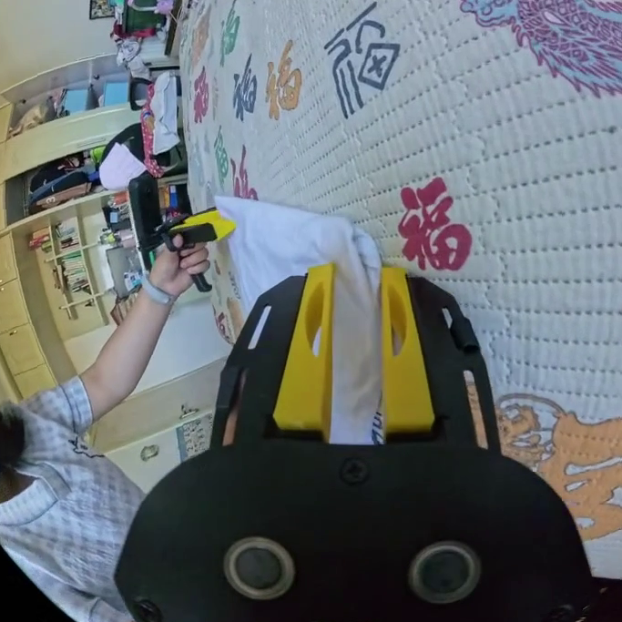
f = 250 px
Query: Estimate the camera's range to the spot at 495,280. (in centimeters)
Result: 9.3 centimeters.
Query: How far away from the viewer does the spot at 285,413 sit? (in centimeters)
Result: 6.8 centimeters.
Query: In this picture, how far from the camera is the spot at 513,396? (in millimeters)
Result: 103 millimeters.
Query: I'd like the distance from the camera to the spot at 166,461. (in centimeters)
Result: 183.3 centimeters.
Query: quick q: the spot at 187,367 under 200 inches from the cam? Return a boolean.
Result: True
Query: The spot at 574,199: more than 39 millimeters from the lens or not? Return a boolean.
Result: True
